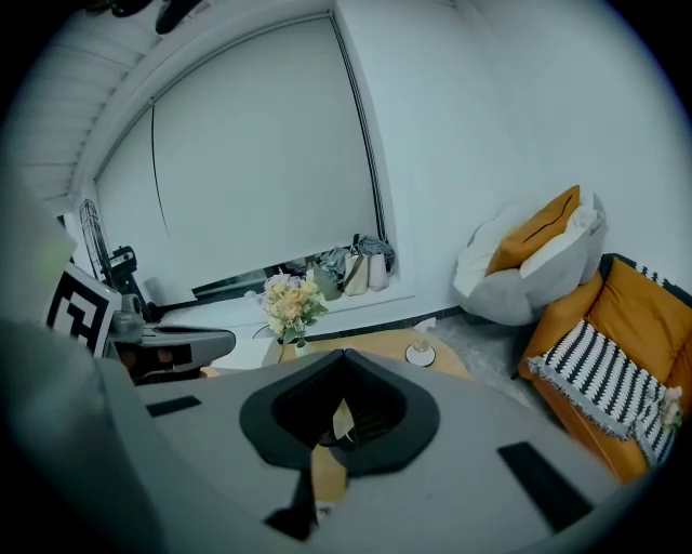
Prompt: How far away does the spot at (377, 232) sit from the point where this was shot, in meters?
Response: Looks like 1.126 meters.

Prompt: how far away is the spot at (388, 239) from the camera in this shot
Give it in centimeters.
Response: 105.8 centimeters or so.

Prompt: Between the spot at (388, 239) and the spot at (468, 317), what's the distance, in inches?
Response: Just about 33.0 inches.

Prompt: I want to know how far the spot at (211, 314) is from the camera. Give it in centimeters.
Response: Maybe 112.2 centimeters.

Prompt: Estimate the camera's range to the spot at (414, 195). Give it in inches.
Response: It's about 31.0 inches away.

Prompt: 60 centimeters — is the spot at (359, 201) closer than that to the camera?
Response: no

